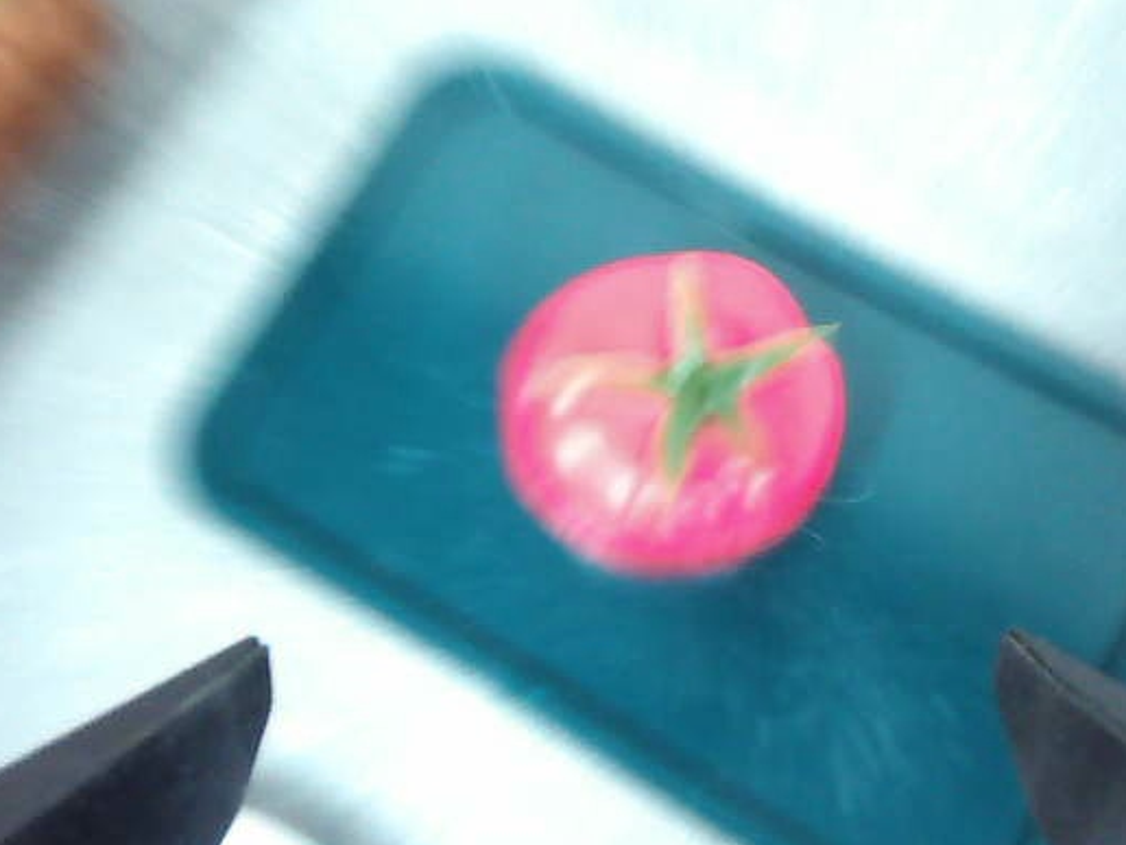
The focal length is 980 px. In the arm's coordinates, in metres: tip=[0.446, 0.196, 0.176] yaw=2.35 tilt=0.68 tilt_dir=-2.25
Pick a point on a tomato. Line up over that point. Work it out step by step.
Tomato: pixel (673, 413)
Spot straight below the gripper: (677, 707)
Gap right in the image ~ 0.001 m
Gap up in the image ~ 0.057 m
Image right, in the arm's axes = (cos(yaw), sin(yaw)) = (cos(2.35), sin(2.35)) = (-0.703, 0.711)
Image up, in the arm's axes = (-sin(yaw), cos(yaw)) = (-0.711, -0.703)
Move = gap right * image right + gap up * image up = 0.001 * (-0.703, 0.711) + 0.057 * (-0.711, -0.703) = (-0.041, -0.039) m
New position = tip + move = (0.446, 0.196) + (-0.041, -0.039) = (0.405, 0.157) m
Length of the move = sqrt((-0.041)**2 + (-0.039)**2) = 0.057 m
Lined up before the move (within 0.02 m)? 0.057 >= 0.02, so no
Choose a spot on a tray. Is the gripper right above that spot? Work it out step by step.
Tray: pixel (965, 564)
Spot straight below the gripper: (677, 707)
Gap right in the image ~ 0.078 m
Gap up in the image ~ 0.037 m
Image right, in the arm's axes = (cos(yaw), sin(yaw)) = (cos(2.35), sin(2.35)) = (-0.703, 0.711)
Image up, in the arm's axes = (-sin(yaw), cos(yaw)) = (-0.711, -0.703)
Move = gap right * image right + gap up * image up = 0.078 * (-0.703, 0.711) + 0.037 * (-0.711, -0.703) = (-0.081, 0.029) m
New position = tip + move = (0.446, 0.196) + (-0.081, 0.029) = (0.365, 0.225) m
Length of the move = sqrt((-0.081)**2 + 0.029**2) = 0.086 m
Lined up (within 0.02 m)? 0.086 >= 0.02, so no
